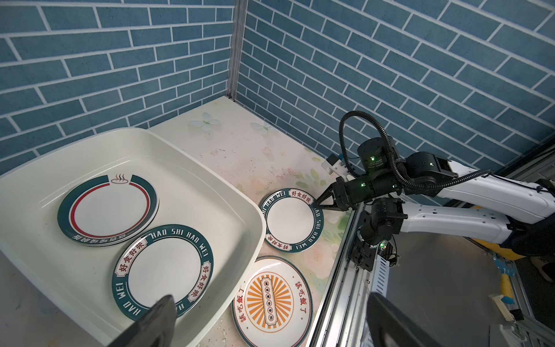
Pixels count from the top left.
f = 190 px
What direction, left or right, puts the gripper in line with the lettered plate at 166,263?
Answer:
Left.
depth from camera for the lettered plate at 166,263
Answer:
~15.9 inches.
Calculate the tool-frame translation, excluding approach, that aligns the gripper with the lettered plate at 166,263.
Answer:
Left 8.4 inches, down 8.8 inches.
